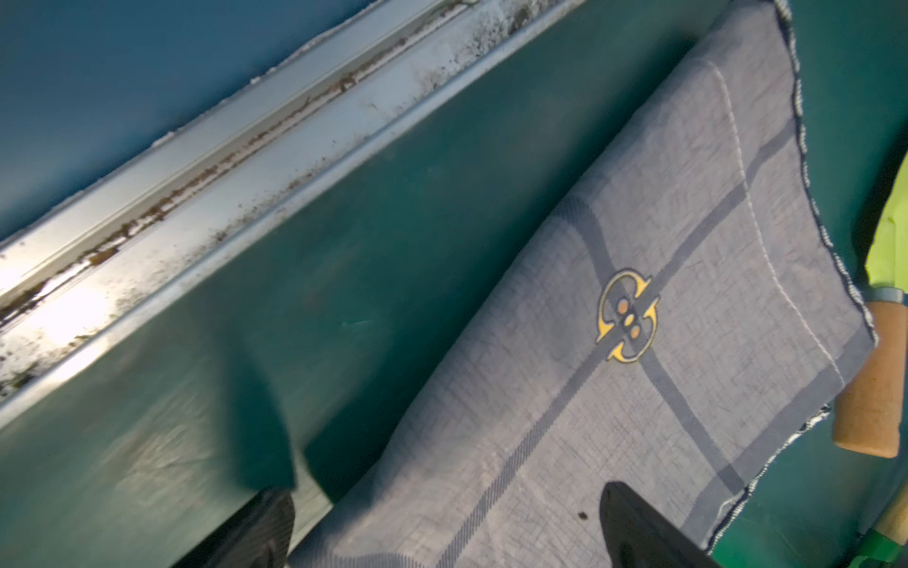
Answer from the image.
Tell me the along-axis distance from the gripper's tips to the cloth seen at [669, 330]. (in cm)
5.1 cm forward.

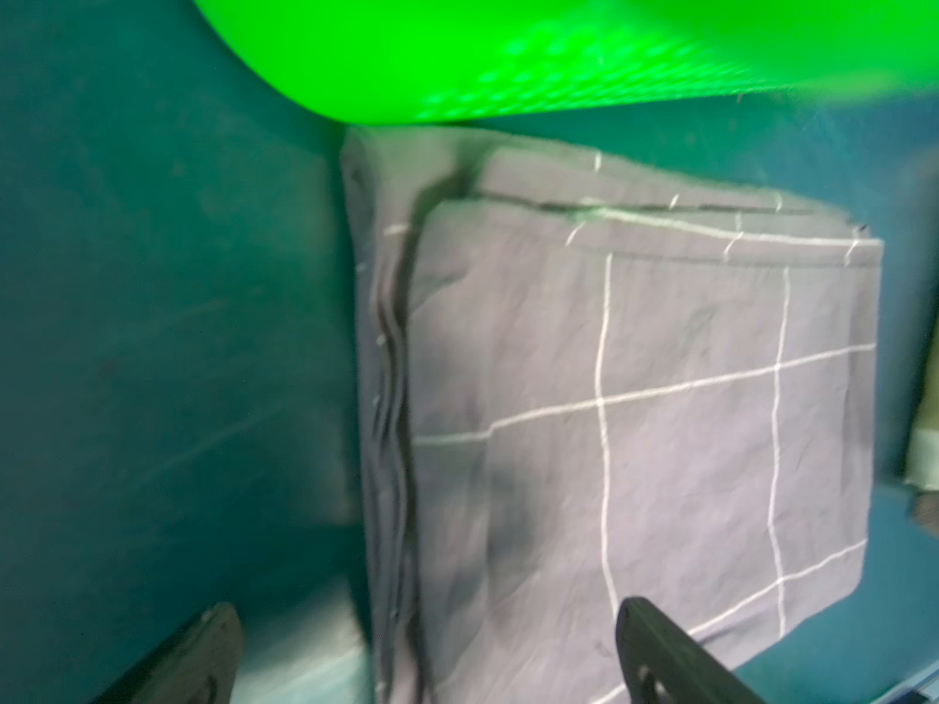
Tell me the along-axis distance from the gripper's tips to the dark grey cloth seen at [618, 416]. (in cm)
4.1 cm forward.

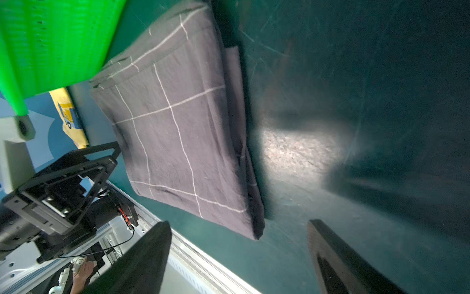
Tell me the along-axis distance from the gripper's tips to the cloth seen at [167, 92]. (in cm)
8.9 cm forward.

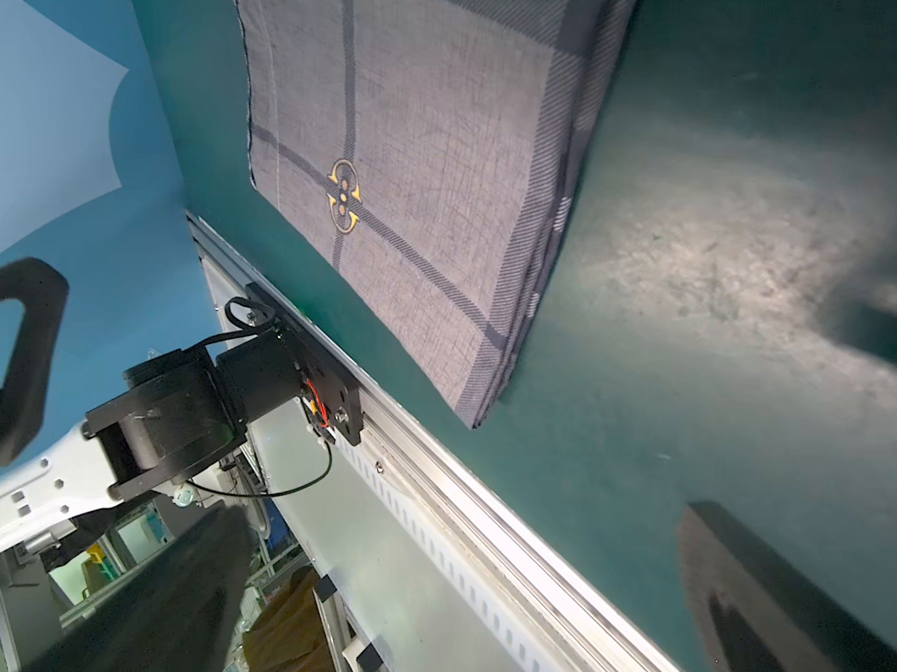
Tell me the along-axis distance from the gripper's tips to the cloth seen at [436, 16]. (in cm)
12.2 cm forward.

